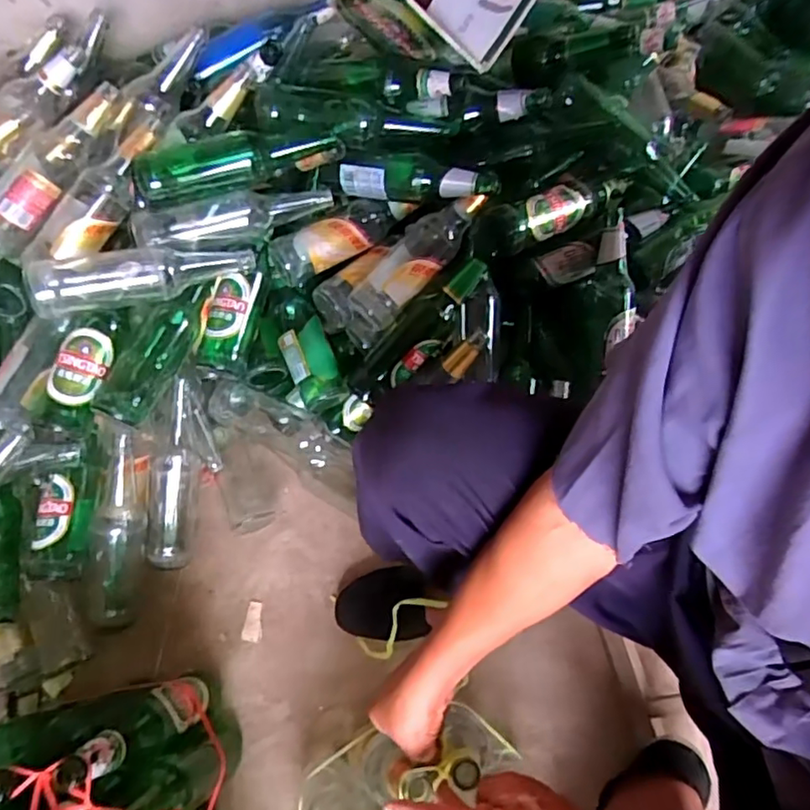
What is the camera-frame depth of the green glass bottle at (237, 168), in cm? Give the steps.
Edge pixels: (134, 184), (340, 140)
Physical size across the line of sight ≈ 28.3 cm
Size in pixels = √((340 - 134)² + (184 - 140)²) = 211 px
Focal length ≈ 590 px
Depth = focal length · physical size / size in pixels = 590 · 28.3 / 211 = 79.1 cm
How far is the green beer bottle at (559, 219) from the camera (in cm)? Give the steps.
Edge pixels: (471, 238), (629, 184)
Physical size across the line of sight ≈ 23.5 cm
Size in pixels = √((629 - 471)² + (238 - 184)²) = 167 px
Depth = focal length · physical size / size in pixels = 590 · 23.5 / 167 = 83.0 cm
